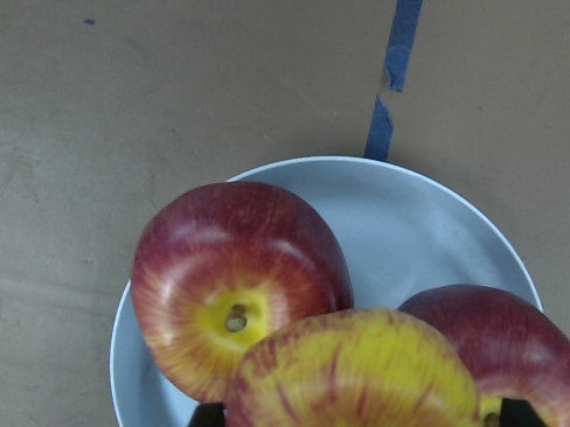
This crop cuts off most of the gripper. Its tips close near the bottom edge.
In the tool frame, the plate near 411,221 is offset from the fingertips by 0.03 m right, 0.05 m up and 0.07 m forward.
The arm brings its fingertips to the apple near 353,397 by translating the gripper 0.00 m left, 0.02 m up and 0.04 m back.
